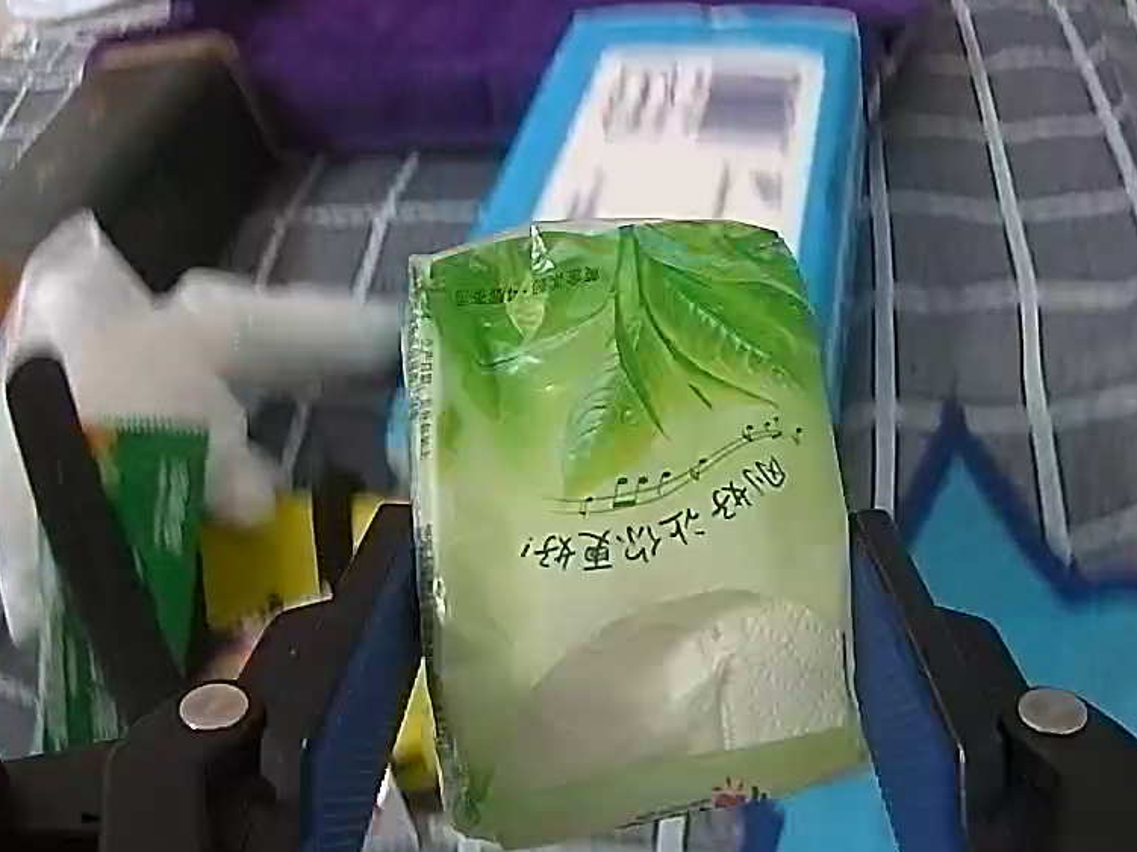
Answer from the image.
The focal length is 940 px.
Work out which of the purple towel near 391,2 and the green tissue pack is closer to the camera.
The green tissue pack is closer.

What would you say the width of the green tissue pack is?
Around 5.2 cm, I'd say.

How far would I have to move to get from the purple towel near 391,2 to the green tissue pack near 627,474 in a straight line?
About 37.3 cm, straight-line.

